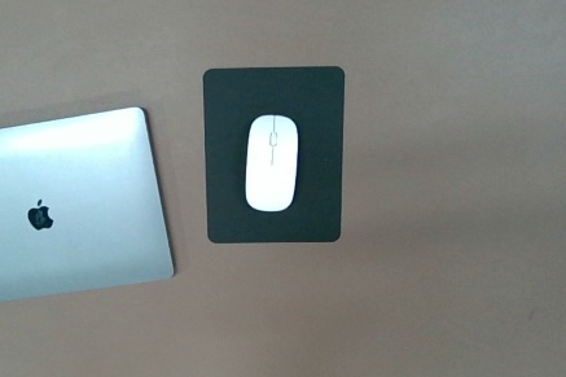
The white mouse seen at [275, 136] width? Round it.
It's about 6 centimetres across.
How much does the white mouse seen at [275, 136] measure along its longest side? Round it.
About 11 centimetres, I think.
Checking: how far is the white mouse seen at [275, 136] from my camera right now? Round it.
About 58 centimetres from the camera.
